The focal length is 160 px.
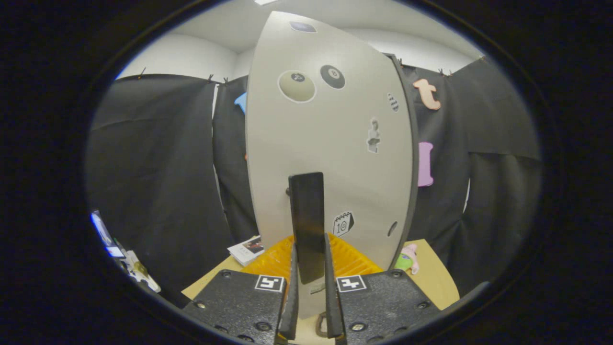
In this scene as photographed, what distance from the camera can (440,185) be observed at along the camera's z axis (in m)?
0.673

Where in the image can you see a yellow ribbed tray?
(357,261)

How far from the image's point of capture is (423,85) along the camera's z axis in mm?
579

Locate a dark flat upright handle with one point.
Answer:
(307,225)

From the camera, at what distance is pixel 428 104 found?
23.63 inches

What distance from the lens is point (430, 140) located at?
25.15 inches

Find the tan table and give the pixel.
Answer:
(433,282)

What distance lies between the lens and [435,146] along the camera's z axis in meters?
0.638

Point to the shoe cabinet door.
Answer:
(330, 143)

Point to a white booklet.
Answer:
(246, 249)

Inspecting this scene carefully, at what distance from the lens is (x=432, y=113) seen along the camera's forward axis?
0.605 meters

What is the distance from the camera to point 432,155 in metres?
0.650

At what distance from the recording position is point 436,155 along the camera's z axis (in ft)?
2.124
